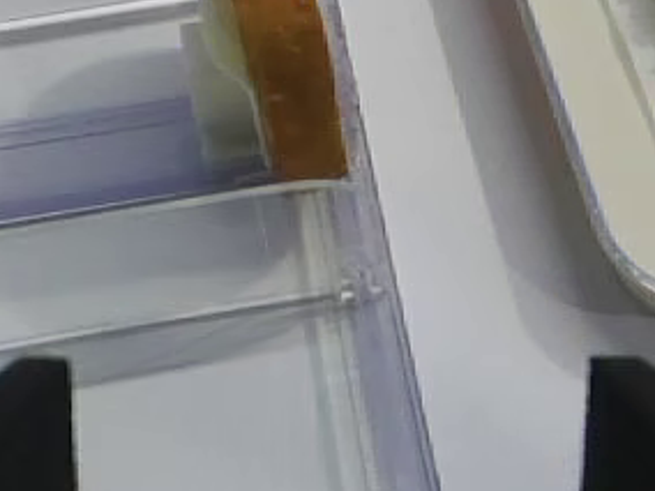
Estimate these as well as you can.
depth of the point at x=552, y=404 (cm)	30
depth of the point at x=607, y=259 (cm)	32
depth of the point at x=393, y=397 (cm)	30
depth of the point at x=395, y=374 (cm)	30
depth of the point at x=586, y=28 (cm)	35
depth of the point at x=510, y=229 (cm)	32
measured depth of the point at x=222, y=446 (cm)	30
